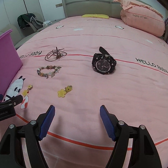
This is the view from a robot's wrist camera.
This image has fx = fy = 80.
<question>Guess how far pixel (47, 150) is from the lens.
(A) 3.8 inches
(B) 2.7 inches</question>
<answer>A</answer>
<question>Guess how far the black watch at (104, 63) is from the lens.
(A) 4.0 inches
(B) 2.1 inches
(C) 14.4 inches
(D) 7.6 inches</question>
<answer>D</answer>
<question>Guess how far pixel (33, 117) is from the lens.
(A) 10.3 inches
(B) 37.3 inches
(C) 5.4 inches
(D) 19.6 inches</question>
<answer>C</answer>
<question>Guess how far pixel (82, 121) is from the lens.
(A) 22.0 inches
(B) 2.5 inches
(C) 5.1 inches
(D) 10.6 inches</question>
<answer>C</answer>
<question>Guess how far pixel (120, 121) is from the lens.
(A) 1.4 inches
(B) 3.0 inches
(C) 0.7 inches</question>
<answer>B</answer>
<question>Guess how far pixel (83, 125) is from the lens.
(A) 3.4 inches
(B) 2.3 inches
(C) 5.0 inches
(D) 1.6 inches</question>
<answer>C</answer>
